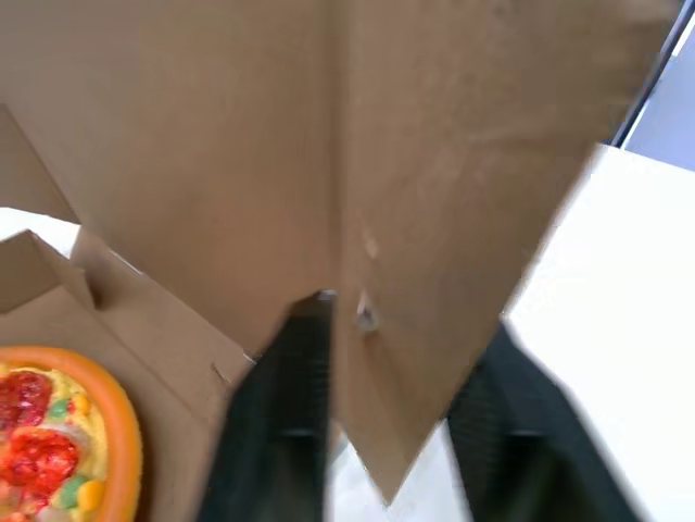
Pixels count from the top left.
closer one (pixel 171,449, pixel 507,355):
pixel 507,355
3D dist pixel 85,369 to pixel 148,350 (millimeters):
35
pixel 148,350 depth (millimeters):
244
relative depth pixel 85,369 wrt pixel 262,119 (millimeters):
120
3D distance between pixel 47,418 and pixel 171,449 (millimeters):
58
camera range to pixel 47,418 (millimeters):
195
